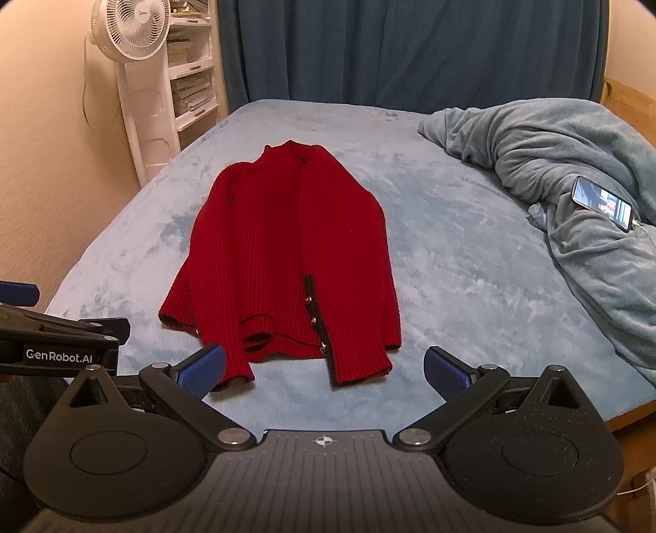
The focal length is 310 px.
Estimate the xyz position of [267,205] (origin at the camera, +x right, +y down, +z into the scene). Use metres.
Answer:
(-0.101, -0.121, 0.510)

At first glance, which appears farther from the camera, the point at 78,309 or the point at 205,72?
the point at 205,72

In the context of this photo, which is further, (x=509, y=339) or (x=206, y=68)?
(x=206, y=68)

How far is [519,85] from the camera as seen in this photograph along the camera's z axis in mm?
1109

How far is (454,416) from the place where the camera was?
0.209 ft

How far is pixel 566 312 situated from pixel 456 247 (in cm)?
25.2

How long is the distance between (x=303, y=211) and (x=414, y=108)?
3.754 ft

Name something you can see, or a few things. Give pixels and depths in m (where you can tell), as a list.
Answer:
- white fan (131, 24)
- phone (602, 203)
- crumpled grey-blue blanket (574, 172): 0.489 m

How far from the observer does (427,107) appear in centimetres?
129.5

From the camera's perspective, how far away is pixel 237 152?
844 millimetres

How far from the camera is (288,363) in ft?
1.187

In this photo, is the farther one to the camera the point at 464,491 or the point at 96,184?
the point at 96,184

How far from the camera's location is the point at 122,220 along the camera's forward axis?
575mm

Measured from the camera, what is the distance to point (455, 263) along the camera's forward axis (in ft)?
1.683

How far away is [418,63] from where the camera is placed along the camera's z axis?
115.2cm

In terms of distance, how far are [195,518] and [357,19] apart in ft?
5.320

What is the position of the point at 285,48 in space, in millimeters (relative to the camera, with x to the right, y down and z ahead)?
(-193, -1086, 1164)

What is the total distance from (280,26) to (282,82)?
30.2cm
